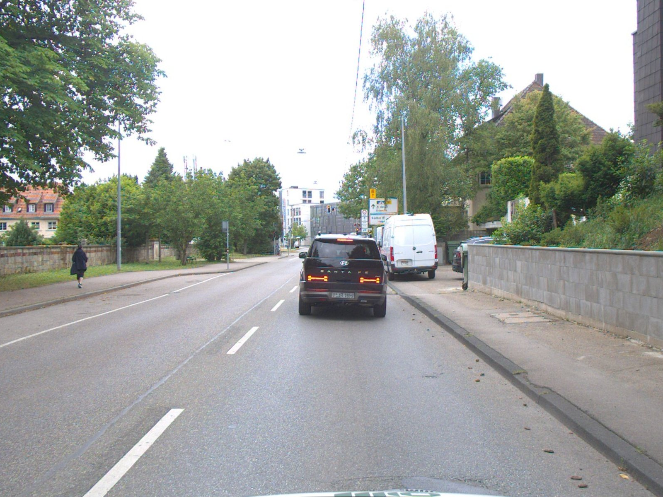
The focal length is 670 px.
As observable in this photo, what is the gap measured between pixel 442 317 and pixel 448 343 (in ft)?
8.51

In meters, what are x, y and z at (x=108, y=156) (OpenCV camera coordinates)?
(-8.42, -3.30, 25.57)

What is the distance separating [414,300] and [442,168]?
25755mm

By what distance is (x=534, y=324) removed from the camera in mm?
11401

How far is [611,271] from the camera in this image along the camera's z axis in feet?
32.8

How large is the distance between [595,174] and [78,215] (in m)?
43.5

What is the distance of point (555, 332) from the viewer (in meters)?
10.3

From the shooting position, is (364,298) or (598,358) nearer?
(598,358)

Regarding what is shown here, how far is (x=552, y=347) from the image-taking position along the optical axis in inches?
356

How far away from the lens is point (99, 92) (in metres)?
24.0

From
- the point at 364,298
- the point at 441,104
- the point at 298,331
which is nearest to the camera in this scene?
the point at 298,331

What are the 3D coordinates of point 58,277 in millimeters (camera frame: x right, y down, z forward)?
(-12280, 1231, 30507)

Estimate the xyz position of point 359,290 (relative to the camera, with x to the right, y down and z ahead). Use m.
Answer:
(0.56, 0.81, 13.44)

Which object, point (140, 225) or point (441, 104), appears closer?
point (441, 104)

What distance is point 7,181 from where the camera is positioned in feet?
90.3

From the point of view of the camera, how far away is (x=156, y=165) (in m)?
74.7

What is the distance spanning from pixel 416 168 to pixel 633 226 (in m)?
30.2

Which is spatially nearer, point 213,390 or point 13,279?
point 213,390

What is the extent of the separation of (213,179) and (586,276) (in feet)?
152

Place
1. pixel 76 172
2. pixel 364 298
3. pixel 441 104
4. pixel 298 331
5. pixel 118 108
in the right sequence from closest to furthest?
1. pixel 298 331
2. pixel 364 298
3. pixel 118 108
4. pixel 76 172
5. pixel 441 104

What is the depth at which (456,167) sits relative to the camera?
46.7 metres

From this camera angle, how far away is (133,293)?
23.6 meters

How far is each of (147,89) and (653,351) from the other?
21.3 metres
